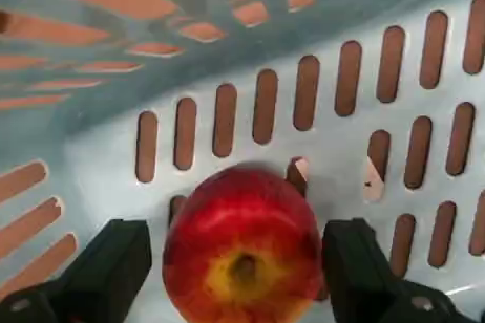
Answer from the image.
Prompt: With the gripper opened to 4cm, will the red apple fit between the fingers?
Response: no

Prompt: For this image, determine the depth of the red apple. Answer in cm. Leave out the unit.
Response: 16

